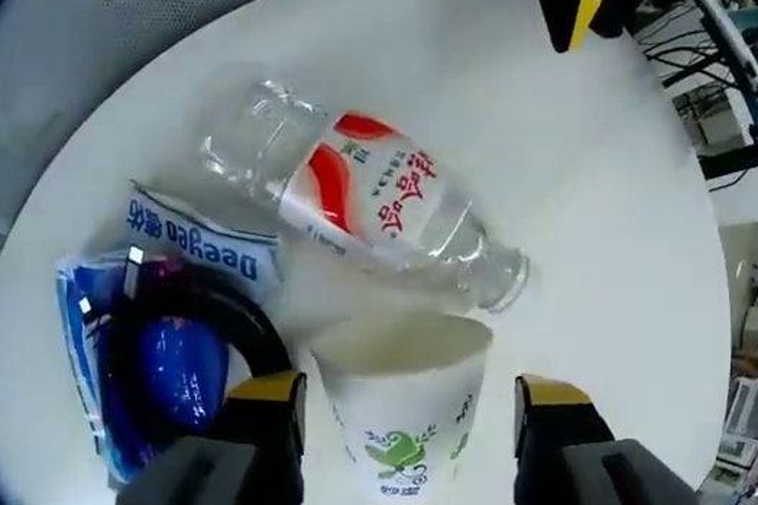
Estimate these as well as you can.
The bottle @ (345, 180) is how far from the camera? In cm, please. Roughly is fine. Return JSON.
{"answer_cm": 10}

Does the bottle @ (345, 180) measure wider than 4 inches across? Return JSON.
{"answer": false}

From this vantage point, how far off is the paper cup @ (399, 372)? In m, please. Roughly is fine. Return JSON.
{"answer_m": 0.09}

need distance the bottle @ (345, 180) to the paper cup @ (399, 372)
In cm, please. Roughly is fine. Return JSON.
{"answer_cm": 6}

